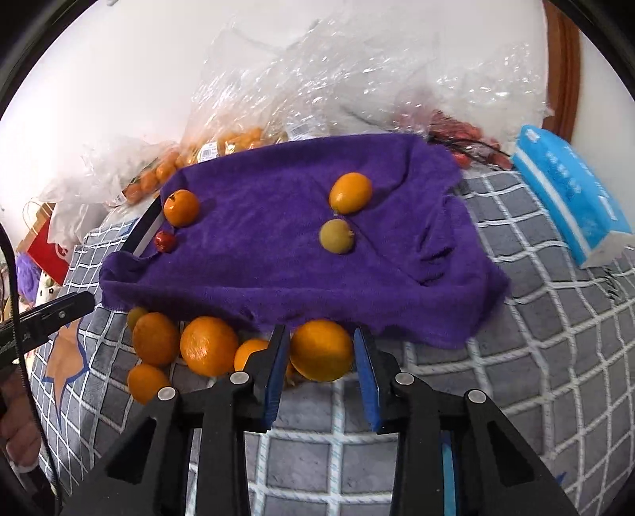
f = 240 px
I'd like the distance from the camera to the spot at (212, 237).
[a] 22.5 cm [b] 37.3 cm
[a] 22.5 cm
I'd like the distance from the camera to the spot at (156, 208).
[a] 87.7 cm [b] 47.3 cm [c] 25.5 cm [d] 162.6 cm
[c] 25.5 cm
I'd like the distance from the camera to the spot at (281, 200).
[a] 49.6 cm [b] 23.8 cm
[b] 23.8 cm
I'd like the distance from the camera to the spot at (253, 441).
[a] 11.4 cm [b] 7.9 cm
[a] 11.4 cm
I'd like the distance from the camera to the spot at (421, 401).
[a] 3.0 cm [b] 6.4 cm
[b] 6.4 cm
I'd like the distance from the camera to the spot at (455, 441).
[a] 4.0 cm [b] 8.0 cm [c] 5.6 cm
[c] 5.6 cm
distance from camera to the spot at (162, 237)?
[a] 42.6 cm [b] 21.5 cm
[b] 21.5 cm
